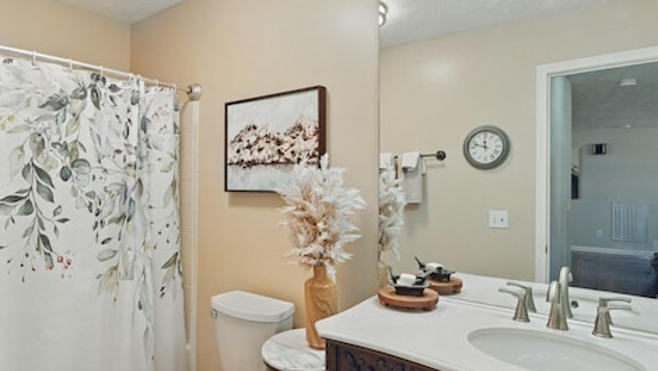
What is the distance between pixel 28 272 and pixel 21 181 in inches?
15.7

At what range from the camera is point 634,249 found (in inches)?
47.9

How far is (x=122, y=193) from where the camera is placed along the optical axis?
76.9 inches

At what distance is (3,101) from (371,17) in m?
1.58

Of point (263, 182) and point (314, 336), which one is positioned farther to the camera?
point (263, 182)

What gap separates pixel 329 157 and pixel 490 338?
91cm

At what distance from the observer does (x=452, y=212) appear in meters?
1.51

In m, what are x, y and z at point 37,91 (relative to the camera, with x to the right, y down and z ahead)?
(-1.30, -0.42, 1.69)

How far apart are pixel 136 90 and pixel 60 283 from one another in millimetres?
1002

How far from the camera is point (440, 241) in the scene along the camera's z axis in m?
1.53

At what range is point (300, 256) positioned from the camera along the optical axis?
1468mm

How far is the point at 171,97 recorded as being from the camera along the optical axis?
2156 mm

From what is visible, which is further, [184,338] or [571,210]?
[184,338]

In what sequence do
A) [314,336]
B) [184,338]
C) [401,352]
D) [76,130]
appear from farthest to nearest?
[184,338]
[76,130]
[314,336]
[401,352]

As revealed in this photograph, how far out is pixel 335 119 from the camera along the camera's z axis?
1.73 meters

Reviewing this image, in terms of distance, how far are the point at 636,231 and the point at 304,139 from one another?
46.5 inches

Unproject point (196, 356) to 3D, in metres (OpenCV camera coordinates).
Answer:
(-0.77, 0.99, 2.26)

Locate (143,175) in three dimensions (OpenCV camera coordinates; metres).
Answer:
(-0.98, -0.05, 2.04)

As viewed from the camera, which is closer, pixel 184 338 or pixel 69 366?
pixel 69 366

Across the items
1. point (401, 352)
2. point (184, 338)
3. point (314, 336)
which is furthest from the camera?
point (184, 338)

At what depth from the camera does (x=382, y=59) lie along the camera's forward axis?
1.61 m

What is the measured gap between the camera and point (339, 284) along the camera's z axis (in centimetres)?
171

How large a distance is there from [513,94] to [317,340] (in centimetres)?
111
